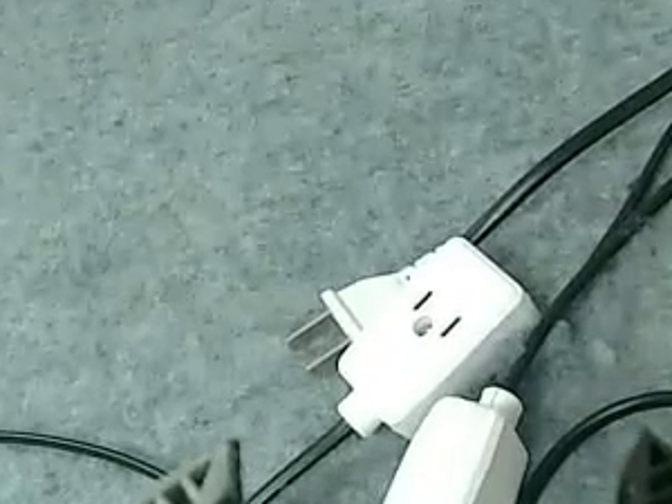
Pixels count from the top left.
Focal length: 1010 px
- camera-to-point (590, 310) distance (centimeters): 27
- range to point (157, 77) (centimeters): 39
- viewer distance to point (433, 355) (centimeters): 26
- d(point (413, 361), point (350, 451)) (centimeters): 3
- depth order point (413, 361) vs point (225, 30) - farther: point (225, 30)
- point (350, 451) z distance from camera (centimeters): 27
